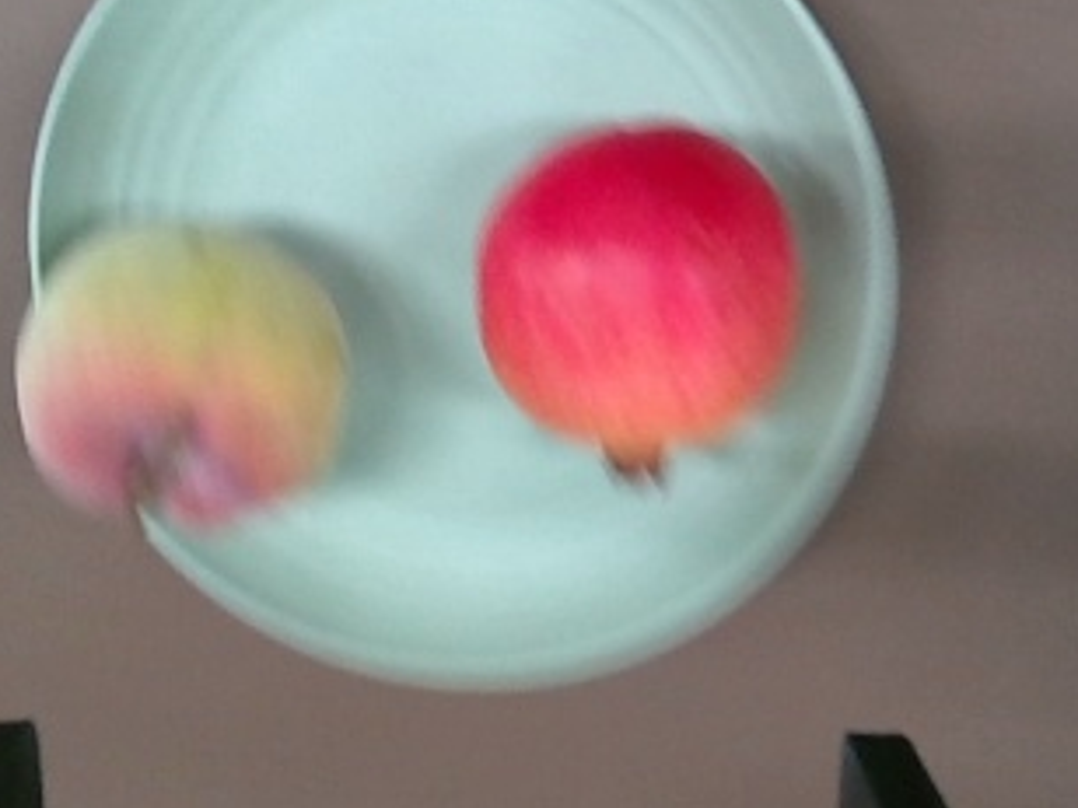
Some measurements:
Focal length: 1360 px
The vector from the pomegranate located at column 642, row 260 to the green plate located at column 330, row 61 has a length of 12.1 cm.
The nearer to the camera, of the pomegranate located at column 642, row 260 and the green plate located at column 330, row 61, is the pomegranate.
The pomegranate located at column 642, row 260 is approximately 7.7 cm in width.
